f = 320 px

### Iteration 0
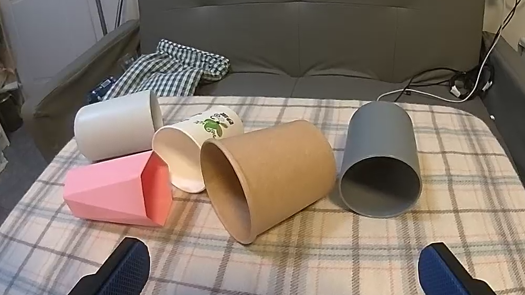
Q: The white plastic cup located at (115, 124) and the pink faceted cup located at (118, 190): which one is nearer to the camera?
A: pink faceted cup

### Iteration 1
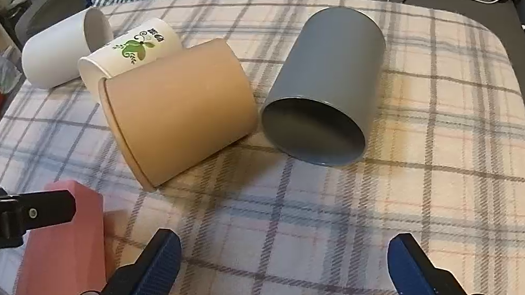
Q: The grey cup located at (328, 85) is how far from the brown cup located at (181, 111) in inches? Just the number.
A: 3.4
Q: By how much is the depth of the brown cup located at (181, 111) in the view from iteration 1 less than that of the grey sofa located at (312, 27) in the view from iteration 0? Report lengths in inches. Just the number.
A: 29.4
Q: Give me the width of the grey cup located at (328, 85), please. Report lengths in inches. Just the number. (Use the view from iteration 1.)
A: 2.5
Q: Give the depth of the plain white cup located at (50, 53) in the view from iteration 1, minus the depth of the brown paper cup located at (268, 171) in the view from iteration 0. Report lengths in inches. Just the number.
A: 1.6
